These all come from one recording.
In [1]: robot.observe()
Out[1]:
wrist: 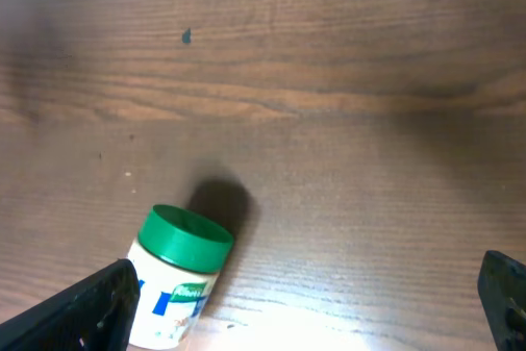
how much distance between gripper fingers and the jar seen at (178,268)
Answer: 15.9 centimeters
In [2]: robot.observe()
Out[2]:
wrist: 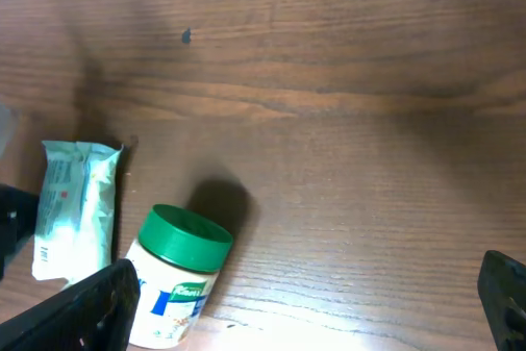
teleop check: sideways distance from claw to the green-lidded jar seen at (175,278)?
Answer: Left by 8.5 centimeters
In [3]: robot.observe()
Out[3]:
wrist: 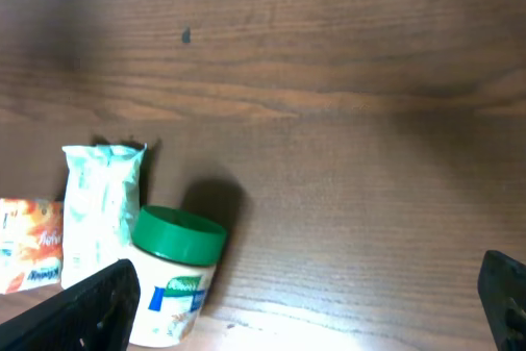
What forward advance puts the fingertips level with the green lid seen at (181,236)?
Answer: 11.2 centimeters
